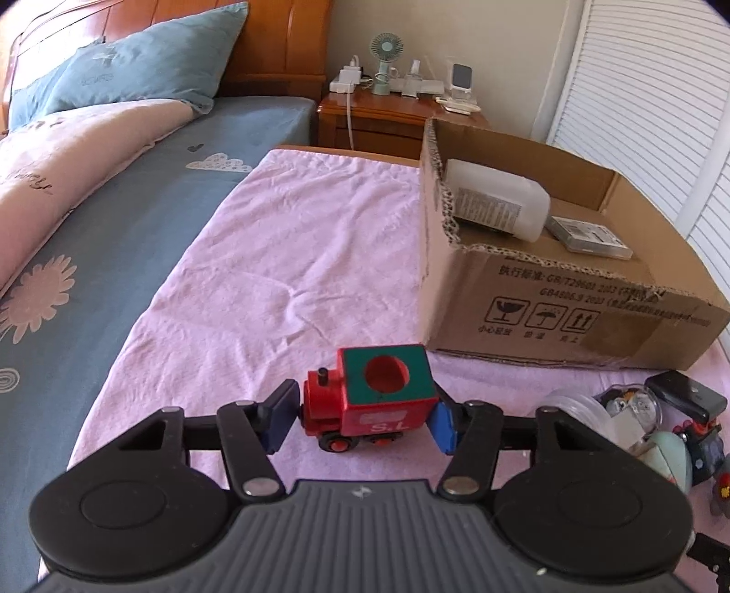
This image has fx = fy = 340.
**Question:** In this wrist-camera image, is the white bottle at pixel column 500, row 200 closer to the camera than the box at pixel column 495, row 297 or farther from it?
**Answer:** farther

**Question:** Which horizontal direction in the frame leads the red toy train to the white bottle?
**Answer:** right

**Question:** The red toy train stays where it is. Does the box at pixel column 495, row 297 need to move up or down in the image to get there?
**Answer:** down

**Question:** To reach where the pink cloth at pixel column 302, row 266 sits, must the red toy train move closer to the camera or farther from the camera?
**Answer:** farther

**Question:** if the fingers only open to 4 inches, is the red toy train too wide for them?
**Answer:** No

